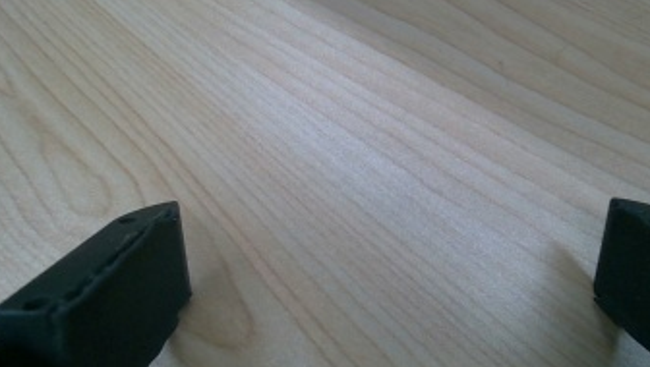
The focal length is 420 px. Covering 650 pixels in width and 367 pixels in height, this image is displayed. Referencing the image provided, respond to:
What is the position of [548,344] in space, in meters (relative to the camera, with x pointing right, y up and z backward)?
(0.049, -0.036, -0.089)

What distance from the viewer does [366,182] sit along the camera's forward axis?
10.9cm

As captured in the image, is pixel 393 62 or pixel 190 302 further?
pixel 393 62

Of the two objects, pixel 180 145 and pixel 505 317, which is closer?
pixel 505 317

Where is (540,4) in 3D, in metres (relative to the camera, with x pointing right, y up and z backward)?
(0.072, 0.060, -0.134)

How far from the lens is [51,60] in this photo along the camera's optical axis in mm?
132

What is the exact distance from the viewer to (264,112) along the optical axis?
120 millimetres

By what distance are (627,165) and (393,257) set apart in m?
0.07

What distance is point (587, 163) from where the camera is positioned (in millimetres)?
108

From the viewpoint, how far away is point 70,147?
118mm

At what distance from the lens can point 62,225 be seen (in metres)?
0.11

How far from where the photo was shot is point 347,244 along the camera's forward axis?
10.2 cm

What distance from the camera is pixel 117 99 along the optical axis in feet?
0.41

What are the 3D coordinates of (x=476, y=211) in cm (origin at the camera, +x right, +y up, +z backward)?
(3.8, -0.7, -10.4)

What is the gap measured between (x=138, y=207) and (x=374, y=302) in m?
0.06

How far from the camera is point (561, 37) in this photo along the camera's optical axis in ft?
0.42

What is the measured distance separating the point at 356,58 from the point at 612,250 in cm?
8.5

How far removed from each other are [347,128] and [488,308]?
5.8cm

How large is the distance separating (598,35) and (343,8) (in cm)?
8.2

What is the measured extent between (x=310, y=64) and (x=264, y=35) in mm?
19
